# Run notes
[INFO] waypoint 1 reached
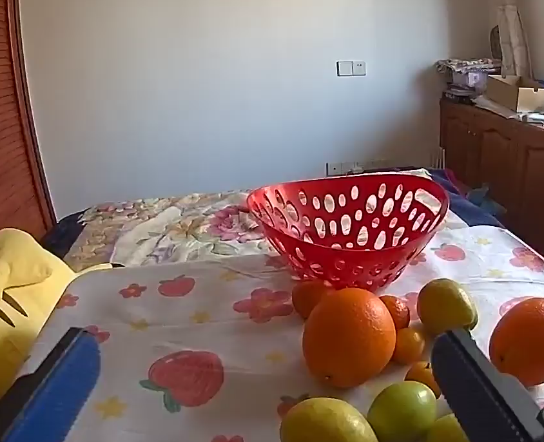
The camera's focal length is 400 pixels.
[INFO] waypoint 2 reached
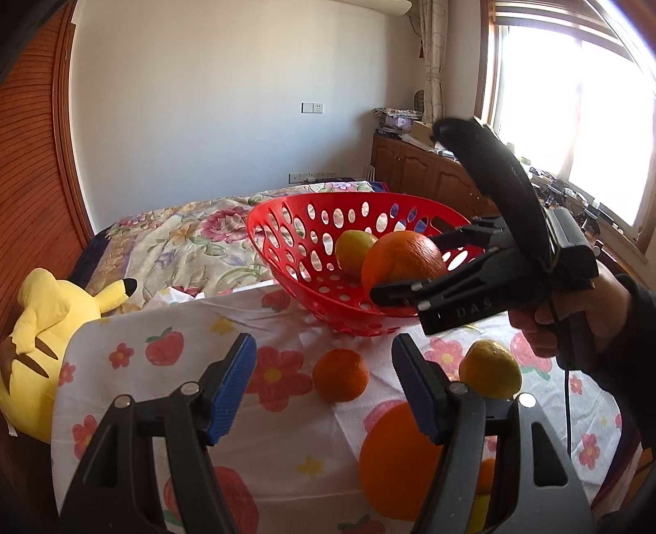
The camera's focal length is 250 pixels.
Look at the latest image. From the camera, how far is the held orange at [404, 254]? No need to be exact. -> It's about 19 cm away.
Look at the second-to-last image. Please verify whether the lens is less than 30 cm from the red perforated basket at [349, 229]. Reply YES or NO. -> NO.
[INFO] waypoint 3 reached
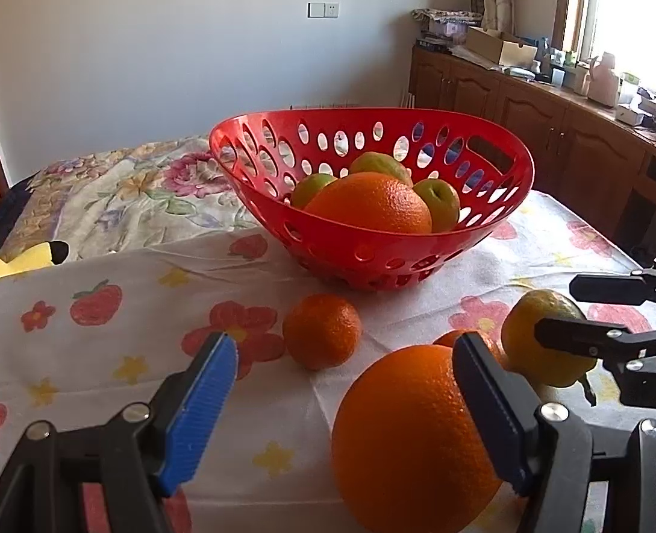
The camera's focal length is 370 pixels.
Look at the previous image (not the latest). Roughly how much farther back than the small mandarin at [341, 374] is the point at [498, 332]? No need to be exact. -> Just about 8 cm.
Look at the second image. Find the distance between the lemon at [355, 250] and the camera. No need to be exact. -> Depth: 30 cm.
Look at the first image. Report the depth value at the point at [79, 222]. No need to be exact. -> The point at [79, 222] sits about 132 cm away.
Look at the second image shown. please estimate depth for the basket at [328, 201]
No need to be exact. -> The basket at [328, 201] sits about 33 cm away.
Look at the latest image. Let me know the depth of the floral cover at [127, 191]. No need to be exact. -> Close to 91 cm.
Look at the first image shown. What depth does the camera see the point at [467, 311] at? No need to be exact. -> It's roughly 34 cm from the lens.
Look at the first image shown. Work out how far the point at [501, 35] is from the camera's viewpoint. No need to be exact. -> The depth is 178 cm.
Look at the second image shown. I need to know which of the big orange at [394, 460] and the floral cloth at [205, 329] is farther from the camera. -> Looks like the floral cloth.
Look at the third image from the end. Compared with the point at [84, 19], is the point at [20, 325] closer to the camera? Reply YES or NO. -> YES.
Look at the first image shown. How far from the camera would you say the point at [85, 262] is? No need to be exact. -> Depth: 104 cm.
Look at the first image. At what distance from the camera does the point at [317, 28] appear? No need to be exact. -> The point at [317, 28] sits about 201 cm away.
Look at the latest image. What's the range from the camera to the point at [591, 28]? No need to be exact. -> Maybe 122 cm.
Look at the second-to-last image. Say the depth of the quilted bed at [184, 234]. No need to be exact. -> That's 89 cm.
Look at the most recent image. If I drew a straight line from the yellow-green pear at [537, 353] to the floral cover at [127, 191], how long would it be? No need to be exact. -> It comes to 103 cm.
